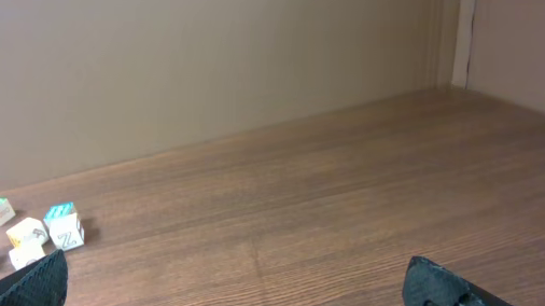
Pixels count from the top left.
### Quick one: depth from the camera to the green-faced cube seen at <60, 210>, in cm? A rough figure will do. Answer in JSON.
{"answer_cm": 45}

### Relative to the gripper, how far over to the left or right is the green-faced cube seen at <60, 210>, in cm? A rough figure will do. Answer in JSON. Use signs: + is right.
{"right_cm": -23}

